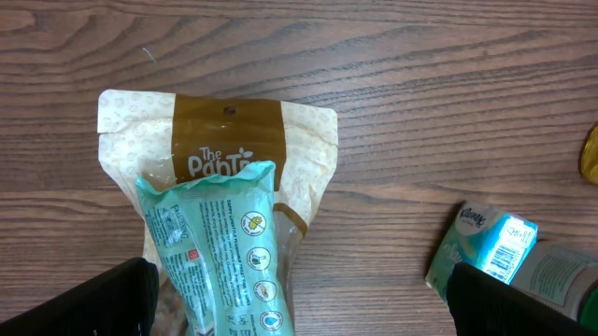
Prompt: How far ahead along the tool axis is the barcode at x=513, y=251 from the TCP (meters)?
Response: ~0.078 meters

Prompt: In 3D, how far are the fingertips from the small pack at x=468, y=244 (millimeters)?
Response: ~163 millimeters

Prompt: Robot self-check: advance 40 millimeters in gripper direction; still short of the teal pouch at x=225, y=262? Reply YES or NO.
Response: YES

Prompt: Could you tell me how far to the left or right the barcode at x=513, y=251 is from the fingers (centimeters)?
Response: right 13.6 centimeters

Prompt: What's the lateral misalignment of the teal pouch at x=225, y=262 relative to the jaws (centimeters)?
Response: left 3.8 centimeters

